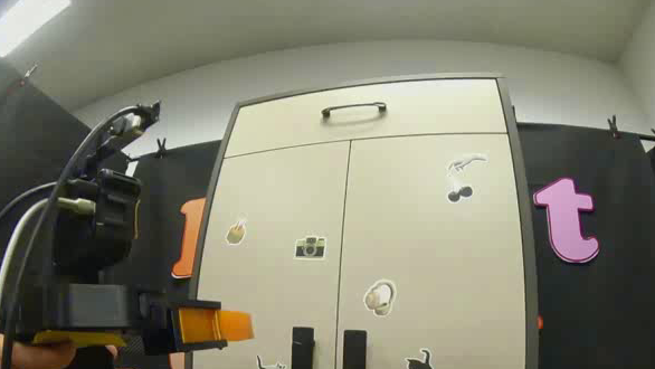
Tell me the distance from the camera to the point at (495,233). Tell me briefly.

Roughly 44.9 cm from the viewpoint.

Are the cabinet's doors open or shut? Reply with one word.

Shut

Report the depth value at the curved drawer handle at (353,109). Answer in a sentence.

I'd say 66.5 cm.

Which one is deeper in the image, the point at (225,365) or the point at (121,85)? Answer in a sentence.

It would be the point at (121,85).

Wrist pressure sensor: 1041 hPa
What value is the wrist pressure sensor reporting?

The wrist pressure sensor is reporting 1041 hPa.

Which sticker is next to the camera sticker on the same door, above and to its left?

A small brownish sticker with a rounded shape is above and to the left of the camera sticker.

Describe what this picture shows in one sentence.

A pale cabinet with a drawer, two doors and several stickers stands in front of dark curtains, with a black gripper device with orange fingers at the left.

